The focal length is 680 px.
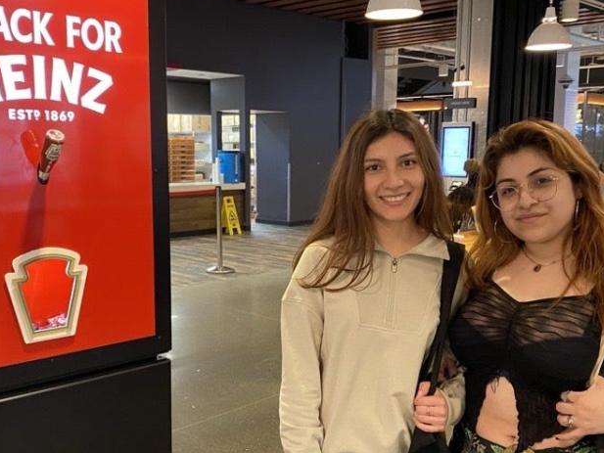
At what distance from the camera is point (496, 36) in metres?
9.56

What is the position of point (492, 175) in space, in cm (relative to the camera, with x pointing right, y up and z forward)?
(40, 11, 145)

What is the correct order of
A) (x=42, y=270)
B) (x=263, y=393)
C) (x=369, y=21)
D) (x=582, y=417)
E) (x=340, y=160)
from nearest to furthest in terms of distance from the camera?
(x=582, y=417) < (x=340, y=160) < (x=42, y=270) < (x=263, y=393) < (x=369, y=21)

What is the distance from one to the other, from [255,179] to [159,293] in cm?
1065

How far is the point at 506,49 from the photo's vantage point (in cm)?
966

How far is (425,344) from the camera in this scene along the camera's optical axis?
4.51ft

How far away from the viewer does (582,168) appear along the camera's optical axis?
1.35m

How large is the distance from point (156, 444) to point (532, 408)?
199cm

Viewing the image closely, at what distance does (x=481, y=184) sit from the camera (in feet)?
4.91

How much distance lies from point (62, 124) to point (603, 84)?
21618mm

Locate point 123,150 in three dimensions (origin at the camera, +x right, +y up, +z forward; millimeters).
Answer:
(-695, 297, 2651)

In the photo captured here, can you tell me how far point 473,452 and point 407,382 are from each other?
7.7 inches

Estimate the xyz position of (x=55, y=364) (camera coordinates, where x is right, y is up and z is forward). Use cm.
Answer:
(-93, -52, 252)

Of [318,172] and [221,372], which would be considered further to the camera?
[318,172]

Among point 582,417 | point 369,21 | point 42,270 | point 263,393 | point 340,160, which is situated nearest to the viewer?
point 582,417

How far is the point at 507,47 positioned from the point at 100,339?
8.41 metres

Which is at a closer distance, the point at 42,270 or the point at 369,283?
the point at 369,283

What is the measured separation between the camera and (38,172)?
94.1 inches

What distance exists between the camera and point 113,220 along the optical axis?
264 cm

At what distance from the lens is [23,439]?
246cm

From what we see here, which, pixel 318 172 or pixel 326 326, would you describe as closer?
pixel 326 326

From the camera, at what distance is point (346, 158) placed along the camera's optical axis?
1.43m

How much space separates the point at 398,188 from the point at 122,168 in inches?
61.5
